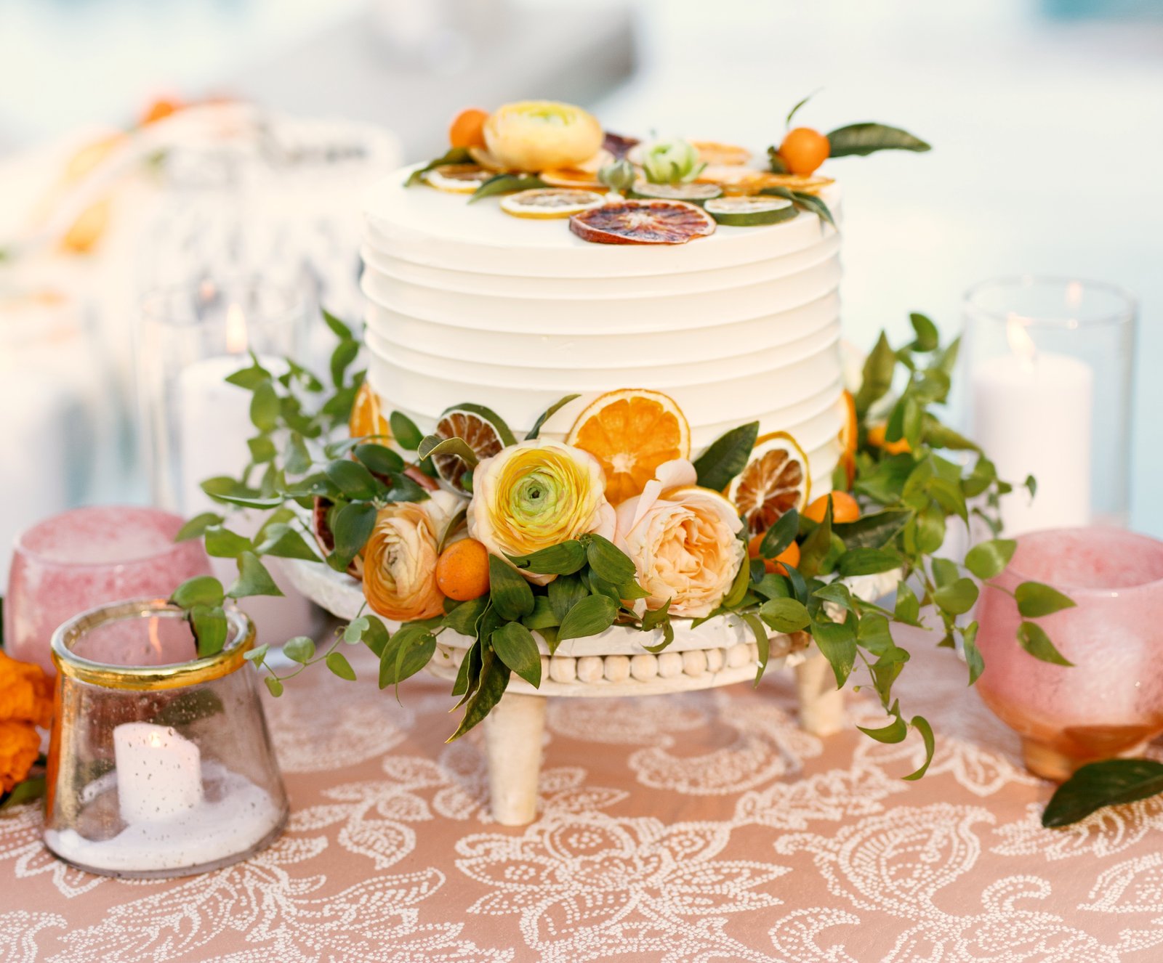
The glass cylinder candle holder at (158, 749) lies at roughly 35.3 inches from the camera.
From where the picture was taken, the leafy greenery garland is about 33.5 inches away.
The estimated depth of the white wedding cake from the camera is 35.2 inches.
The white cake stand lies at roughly 35.1 inches from the camera.
